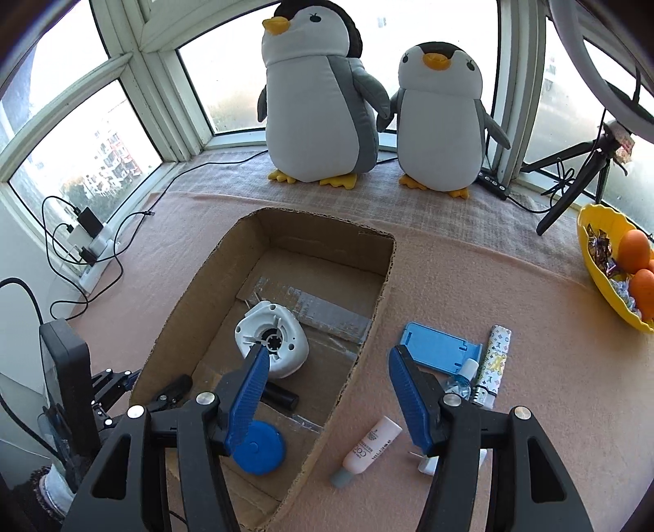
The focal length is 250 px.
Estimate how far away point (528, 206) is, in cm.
28.2
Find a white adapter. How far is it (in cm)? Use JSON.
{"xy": [269, 324], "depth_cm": 20.0}
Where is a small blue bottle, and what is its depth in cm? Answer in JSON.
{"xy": [457, 385], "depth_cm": 17.6}
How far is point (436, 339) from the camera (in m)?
0.21
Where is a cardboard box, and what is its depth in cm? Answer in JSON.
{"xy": [321, 267], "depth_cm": 27.5}
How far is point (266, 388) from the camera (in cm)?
20.3
